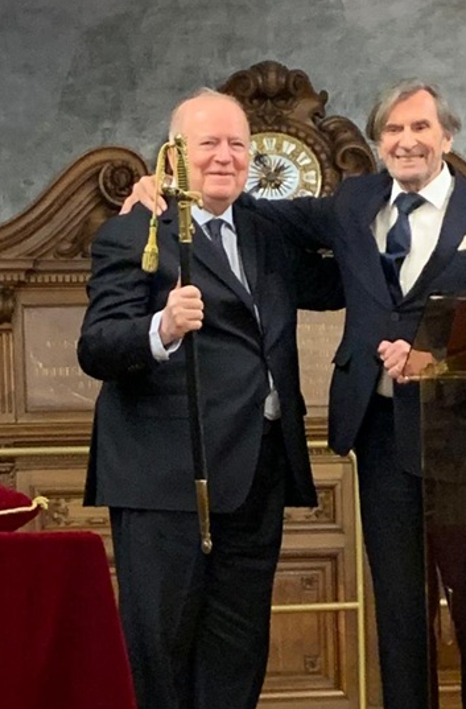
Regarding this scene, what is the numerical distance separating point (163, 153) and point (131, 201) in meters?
0.50

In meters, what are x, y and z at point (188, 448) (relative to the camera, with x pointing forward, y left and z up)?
(6.09, 0.09, -0.18)

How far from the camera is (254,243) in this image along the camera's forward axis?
6.45 metres

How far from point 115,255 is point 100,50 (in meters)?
8.77

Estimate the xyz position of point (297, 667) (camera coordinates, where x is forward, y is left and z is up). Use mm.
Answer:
(13445, -272, -1315)

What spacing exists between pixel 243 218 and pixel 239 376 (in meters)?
0.45

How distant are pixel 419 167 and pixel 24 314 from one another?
7615 mm

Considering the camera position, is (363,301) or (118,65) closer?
(363,301)

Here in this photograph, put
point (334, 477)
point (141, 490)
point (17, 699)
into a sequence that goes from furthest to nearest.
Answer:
point (334, 477)
point (141, 490)
point (17, 699)

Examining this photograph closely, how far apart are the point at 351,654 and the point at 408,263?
718cm

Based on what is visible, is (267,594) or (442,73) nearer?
(267,594)

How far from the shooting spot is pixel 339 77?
1499 centimetres

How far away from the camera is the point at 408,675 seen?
625cm

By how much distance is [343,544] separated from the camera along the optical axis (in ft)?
44.7

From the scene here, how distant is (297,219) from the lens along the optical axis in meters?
6.61

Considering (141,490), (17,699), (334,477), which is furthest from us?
(334,477)

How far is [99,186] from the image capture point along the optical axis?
44.7 feet

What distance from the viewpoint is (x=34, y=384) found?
1380 centimetres

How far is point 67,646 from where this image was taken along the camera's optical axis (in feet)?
16.8

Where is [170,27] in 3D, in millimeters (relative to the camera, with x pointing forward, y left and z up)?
(14971, 290, 1529)

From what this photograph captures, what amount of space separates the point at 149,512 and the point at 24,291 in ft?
25.3

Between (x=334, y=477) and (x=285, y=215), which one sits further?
(x=334, y=477)

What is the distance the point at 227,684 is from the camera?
6.27m
